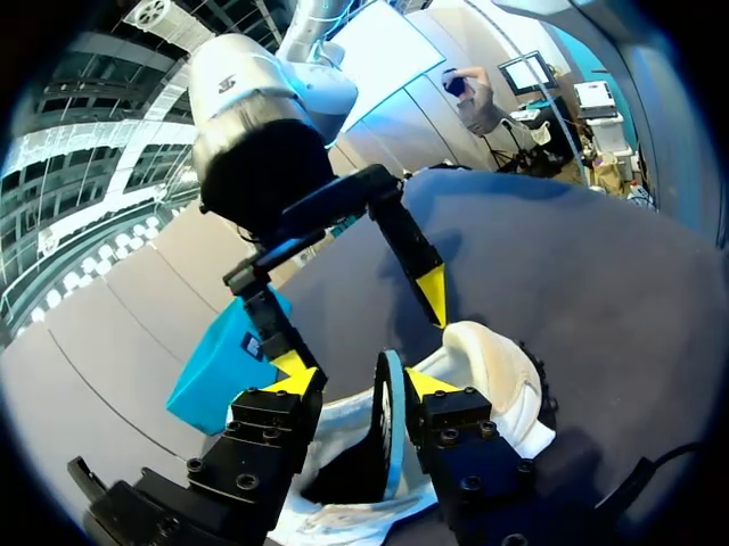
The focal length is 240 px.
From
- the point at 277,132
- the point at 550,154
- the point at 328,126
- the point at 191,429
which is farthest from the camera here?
the point at 550,154

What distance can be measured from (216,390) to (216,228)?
2.498 m

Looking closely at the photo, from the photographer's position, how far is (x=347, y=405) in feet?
0.465

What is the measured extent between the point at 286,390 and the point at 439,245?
37.7 cm

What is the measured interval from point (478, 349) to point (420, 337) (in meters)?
0.195

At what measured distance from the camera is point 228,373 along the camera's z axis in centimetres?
34.6

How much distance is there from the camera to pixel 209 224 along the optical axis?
7.332ft

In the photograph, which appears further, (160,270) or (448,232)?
(160,270)

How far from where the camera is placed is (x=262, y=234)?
14.7 centimetres

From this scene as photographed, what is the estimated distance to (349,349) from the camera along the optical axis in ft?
1.192

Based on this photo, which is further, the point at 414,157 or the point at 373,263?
the point at 414,157

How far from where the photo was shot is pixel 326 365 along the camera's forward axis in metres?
0.370

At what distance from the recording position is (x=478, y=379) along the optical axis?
9.1cm

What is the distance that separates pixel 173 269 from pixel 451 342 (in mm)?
2621

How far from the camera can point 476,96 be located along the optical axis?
1196 millimetres

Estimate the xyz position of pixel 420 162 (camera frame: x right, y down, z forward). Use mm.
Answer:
(513, -1024, 1895)

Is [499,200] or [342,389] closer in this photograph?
[342,389]

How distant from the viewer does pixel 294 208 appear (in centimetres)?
14.0

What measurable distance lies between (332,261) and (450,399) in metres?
0.701

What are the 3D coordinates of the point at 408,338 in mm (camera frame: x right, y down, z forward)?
(59, 76, 298)

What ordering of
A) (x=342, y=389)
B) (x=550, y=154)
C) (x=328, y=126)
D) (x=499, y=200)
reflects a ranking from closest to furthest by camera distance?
(x=328, y=126) → (x=342, y=389) → (x=499, y=200) → (x=550, y=154)

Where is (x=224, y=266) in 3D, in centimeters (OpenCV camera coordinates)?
(-150.1, -13.1, 233.0)

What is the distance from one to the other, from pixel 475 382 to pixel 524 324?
0.150 meters
